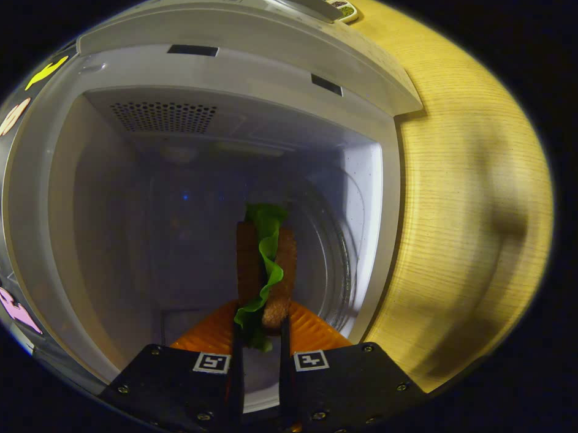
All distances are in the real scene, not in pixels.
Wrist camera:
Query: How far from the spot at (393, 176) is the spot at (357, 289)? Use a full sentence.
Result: The direct distance between the spot at (357, 289) and the spot at (393, 176) works out to 10 centimeters.
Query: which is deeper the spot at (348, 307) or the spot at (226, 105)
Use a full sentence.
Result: From the camera's viewpoint, the farther of the spot at (348, 307) and the spot at (226, 105) is the spot at (348, 307).
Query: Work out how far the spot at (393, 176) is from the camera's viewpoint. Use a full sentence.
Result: The scene depth at the spot at (393, 176) is 13 centimeters.
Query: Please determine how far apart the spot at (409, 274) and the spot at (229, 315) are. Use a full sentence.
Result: The actual distance between the spot at (409, 274) and the spot at (229, 315) is close to 15 centimeters.
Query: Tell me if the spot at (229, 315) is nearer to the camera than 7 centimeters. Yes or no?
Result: No
